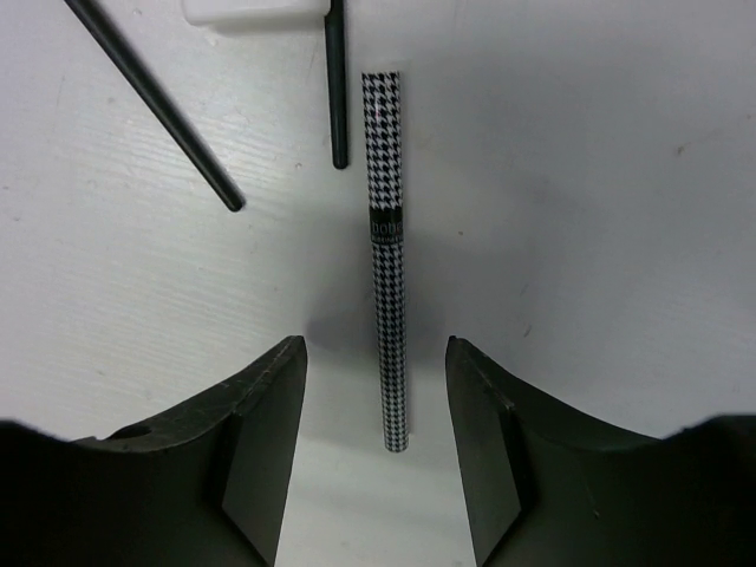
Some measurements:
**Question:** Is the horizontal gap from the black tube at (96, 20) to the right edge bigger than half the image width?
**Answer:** yes

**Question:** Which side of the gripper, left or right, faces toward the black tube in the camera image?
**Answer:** left

